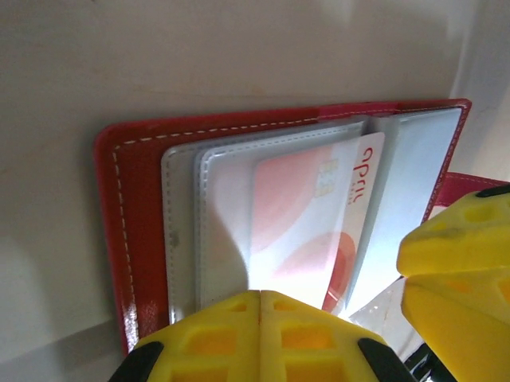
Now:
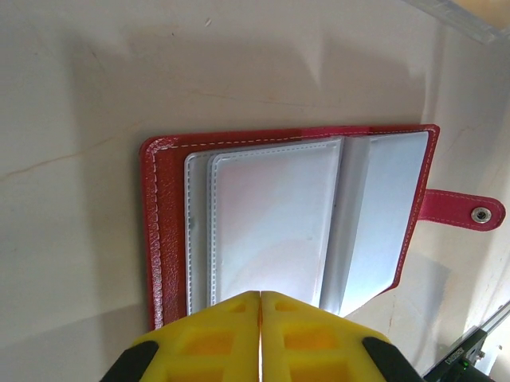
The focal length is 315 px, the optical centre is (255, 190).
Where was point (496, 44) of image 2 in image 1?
out of view
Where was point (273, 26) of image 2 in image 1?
out of view
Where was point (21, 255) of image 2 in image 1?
out of view
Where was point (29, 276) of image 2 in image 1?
out of view
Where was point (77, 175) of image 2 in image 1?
out of view
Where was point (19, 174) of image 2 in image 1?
out of view
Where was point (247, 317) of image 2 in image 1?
on the gripper
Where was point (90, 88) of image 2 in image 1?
out of view
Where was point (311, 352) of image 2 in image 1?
on the gripper
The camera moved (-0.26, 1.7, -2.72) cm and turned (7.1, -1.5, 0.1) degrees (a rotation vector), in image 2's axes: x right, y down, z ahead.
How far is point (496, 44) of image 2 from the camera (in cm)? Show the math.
In image 1: out of view, so can't triangulate
Depth by eye ≈ 19.2 cm
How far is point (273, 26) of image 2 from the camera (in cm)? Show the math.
In image 1: out of view, so can't triangulate
Depth by eye ≈ 9.9 cm
